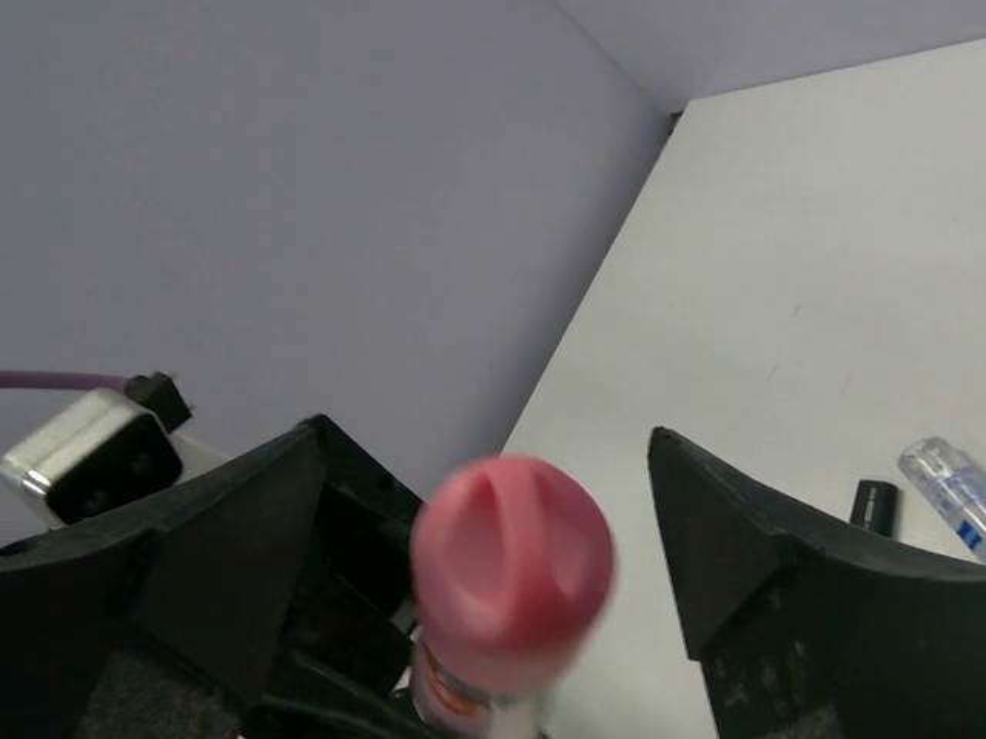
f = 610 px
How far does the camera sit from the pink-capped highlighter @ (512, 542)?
10.9 centimetres
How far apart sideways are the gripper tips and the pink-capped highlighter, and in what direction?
0.7 centimetres right
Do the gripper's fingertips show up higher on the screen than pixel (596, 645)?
yes
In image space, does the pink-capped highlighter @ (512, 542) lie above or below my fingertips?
below
